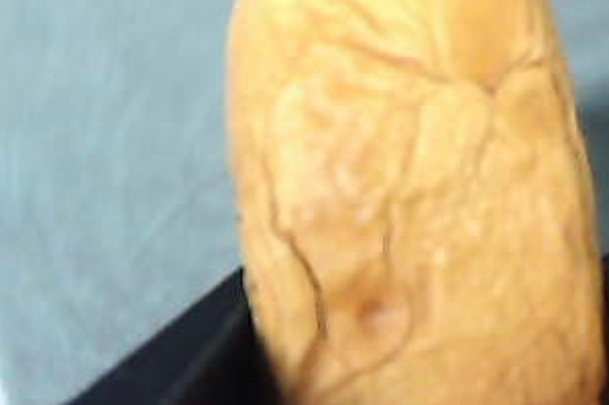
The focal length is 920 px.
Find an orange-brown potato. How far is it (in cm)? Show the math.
Position in the image: (412, 198)
Edges: (240, 252), (594, 212)
Size in pixels = sqrt((594 - 240)^2 + (252 - 212)^2) = 356 px
True size ≈ 4.1 cm
Distance from the camera = focal length * true size / size in pixels = 920 * 4.1 / 356 = 10.6 cm
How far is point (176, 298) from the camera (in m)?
0.215
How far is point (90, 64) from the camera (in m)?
0.236
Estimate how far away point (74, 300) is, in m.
0.217
